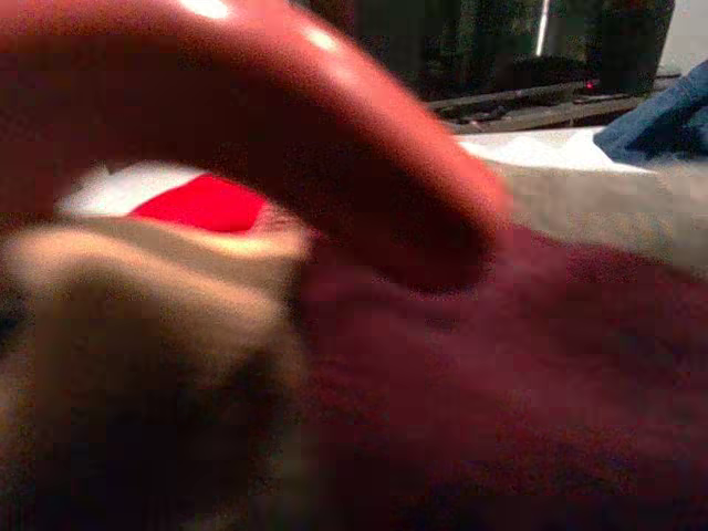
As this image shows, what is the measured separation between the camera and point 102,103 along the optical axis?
0.061m

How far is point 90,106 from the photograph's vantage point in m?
0.061

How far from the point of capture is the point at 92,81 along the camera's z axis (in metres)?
0.060
